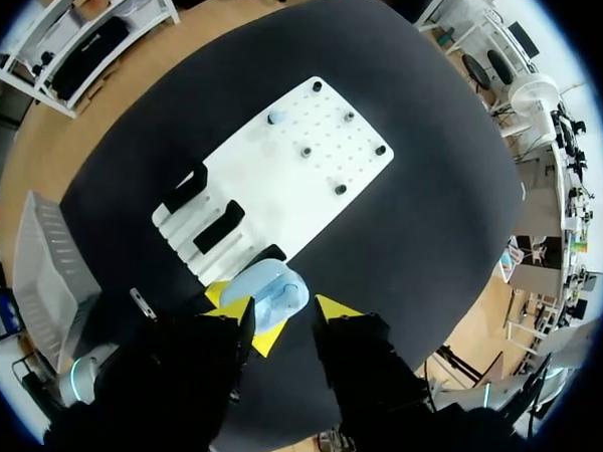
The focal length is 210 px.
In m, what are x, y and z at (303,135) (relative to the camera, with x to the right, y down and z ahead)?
(0.003, -0.112, 0.245)

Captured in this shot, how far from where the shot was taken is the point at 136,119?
22.0 centimetres

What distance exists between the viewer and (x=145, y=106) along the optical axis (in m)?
0.222

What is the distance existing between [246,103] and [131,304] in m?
0.333

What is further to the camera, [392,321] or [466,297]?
[466,297]

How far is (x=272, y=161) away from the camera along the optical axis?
0.791 feet

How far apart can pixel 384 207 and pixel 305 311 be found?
0.169 meters

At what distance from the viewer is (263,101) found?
243 millimetres

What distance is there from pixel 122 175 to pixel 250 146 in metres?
0.200

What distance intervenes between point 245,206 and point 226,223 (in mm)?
32

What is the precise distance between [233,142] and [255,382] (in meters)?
0.333

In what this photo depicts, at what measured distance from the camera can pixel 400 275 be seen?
271 mm

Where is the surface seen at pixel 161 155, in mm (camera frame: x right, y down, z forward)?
(-187, -94, 228)

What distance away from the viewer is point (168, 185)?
0.231m

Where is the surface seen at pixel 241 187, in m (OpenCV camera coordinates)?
(-0.069, -0.045, 0.237)

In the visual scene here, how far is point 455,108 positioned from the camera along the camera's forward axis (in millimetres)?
284

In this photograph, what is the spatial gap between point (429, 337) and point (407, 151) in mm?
311

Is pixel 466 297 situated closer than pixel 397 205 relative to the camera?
No

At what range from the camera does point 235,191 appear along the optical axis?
23.6 centimetres

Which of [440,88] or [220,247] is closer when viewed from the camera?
[220,247]

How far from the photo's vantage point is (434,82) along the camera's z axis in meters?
0.278
